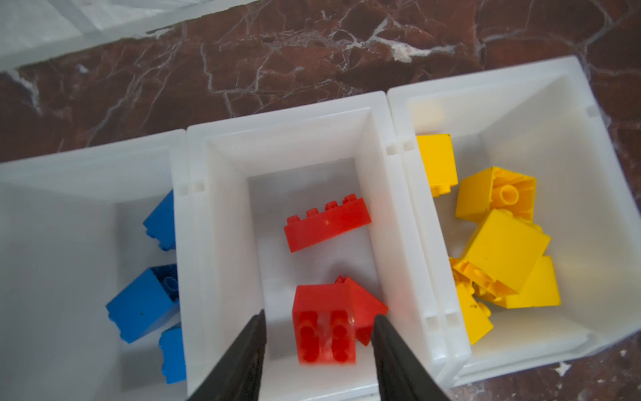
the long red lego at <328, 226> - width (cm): 1.9
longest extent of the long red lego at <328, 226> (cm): 6.3
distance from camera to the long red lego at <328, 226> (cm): 16.8
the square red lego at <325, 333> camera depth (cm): 11.3
